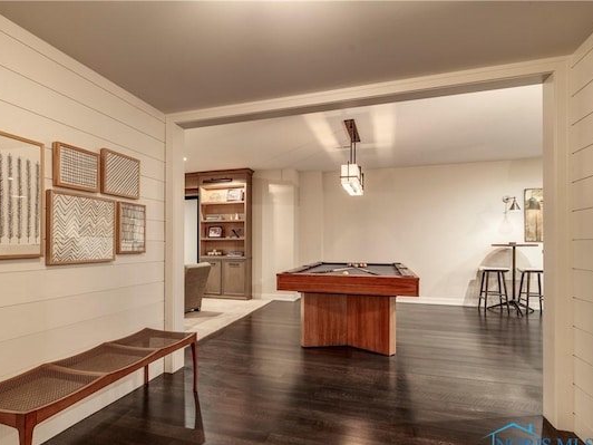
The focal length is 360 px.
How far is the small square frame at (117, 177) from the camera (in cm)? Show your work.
Edges: (119, 152), (119, 197)
Real size ≈ 33.5 cm
Apparent size = 197 − 152 = 45 px
Depth = focal length × real size ÷ apparent size = 360 × 33.5 ÷ 45 = 268.0 cm
